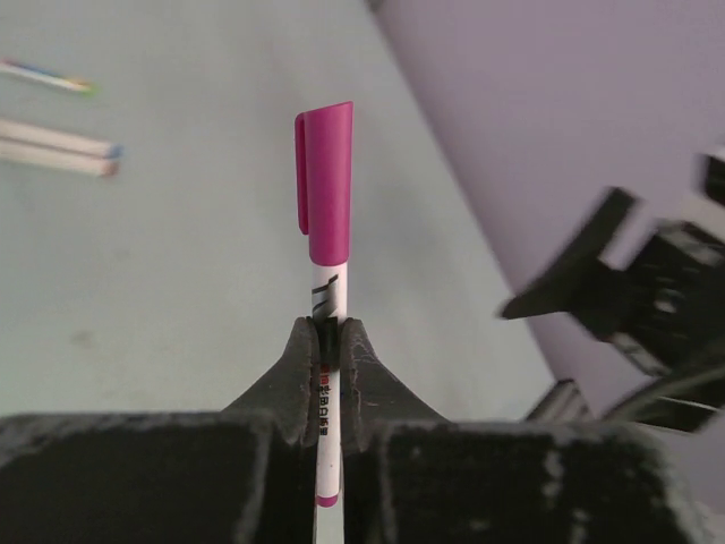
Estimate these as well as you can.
### Pixel (83,129) vs pixel (628,159): is the first one farther from the camera?
no

### Pixel (325,240) vs pixel (73,109): is the first one farther from the camera?
no

### Pixel (425,98) vs pixel (426,237): is the first one farther from the camera?
yes

### How far is pixel (521,132) from where the picture was taken (millimetres)? A rough figure will do. Digits only.
762

### What is the Euclidean distance between pixel (325,240) and pixel (83,129) (millimetres)? A rough figure will do. Digits only.
335

